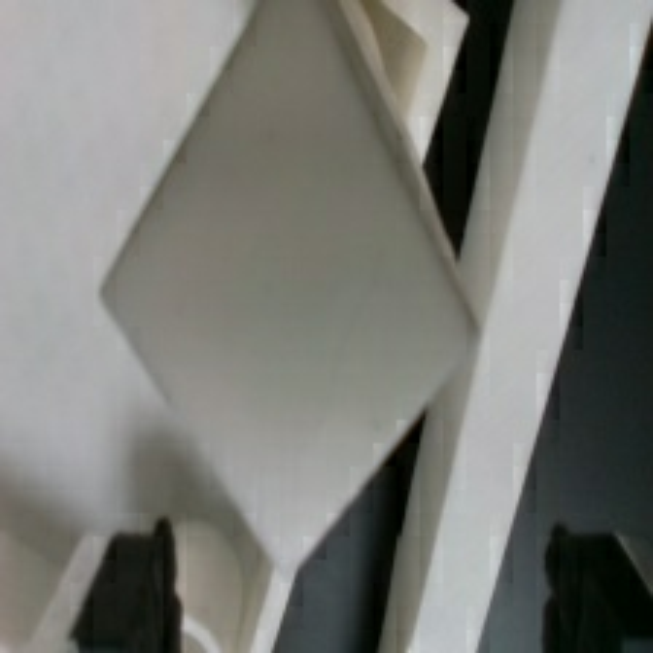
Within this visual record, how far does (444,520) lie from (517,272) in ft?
0.152

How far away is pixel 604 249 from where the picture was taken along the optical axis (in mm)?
143

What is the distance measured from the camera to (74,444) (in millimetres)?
163

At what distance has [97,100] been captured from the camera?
135mm

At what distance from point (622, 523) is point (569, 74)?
0.350 feet

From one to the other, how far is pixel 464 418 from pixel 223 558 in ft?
0.306

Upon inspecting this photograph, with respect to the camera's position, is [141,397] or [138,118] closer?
[138,118]

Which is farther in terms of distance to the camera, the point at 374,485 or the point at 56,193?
the point at 374,485

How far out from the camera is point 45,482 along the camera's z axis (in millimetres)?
167

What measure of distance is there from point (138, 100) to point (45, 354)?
62 mm

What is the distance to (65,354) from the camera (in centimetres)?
15.5

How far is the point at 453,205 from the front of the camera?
5.46 inches

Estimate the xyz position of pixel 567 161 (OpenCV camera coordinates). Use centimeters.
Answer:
(5.7, -2.2, 11.2)

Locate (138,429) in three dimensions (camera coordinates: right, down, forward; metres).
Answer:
(-0.067, 0.021, 0.161)

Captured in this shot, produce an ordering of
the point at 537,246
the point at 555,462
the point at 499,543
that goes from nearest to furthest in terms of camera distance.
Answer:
the point at 537,246 < the point at 499,543 < the point at 555,462

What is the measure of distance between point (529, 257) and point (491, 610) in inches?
3.71

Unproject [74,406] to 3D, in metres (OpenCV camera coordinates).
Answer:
(-0.089, 0.016, 0.159)

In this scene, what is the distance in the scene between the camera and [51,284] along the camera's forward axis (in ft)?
0.489

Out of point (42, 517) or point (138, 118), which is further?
point (42, 517)

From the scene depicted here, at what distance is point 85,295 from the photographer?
150 mm

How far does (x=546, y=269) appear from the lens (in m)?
0.117

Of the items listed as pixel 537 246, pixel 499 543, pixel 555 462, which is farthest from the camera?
pixel 555 462

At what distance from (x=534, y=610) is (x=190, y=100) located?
16.0 cm
